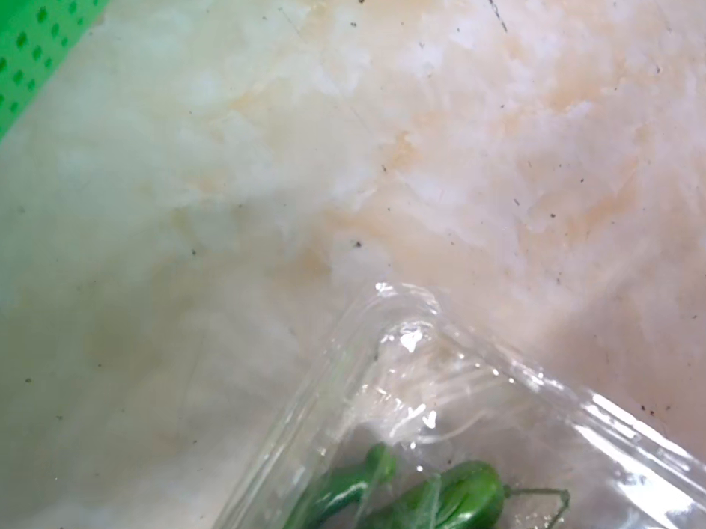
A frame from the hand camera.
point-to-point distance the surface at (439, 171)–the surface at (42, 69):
12.5cm
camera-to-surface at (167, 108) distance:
17.6cm
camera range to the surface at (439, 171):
19.9cm
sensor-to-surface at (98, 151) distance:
16.8cm
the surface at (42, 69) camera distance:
14.7cm
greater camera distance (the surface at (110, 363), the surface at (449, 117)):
The surface at (449, 117)
